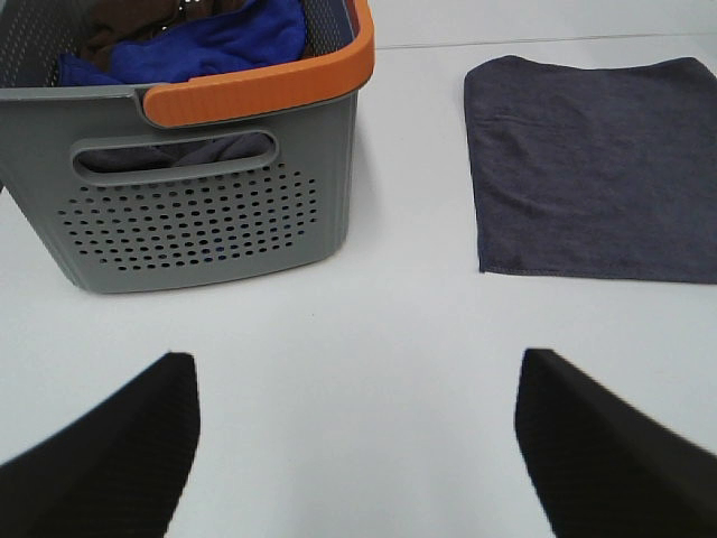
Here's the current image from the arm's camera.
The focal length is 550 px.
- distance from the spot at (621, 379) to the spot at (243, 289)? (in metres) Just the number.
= 0.293
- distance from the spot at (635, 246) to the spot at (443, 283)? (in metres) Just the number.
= 0.180
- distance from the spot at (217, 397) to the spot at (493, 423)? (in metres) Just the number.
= 0.190
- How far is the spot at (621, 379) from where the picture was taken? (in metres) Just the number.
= 0.402
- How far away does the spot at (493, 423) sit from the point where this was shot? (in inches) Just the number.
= 14.9
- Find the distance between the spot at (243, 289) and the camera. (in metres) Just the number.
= 0.448
